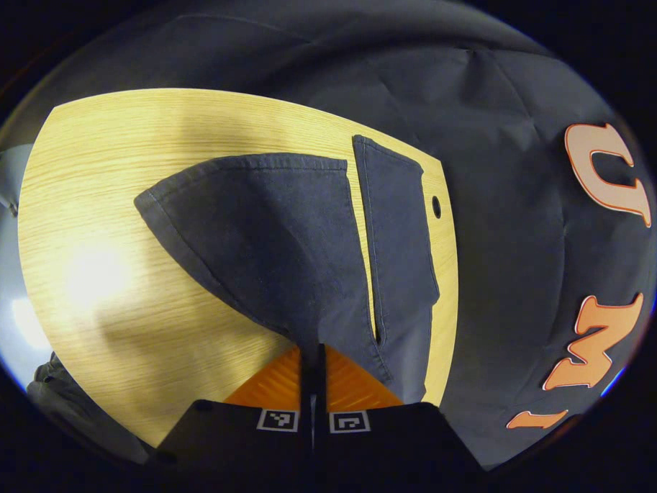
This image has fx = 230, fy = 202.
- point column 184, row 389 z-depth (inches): 5.1
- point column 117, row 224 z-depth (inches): 4.4
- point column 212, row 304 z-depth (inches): 6.4
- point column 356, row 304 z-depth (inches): 11.0
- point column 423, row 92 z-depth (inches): 20.9
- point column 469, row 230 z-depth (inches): 25.6
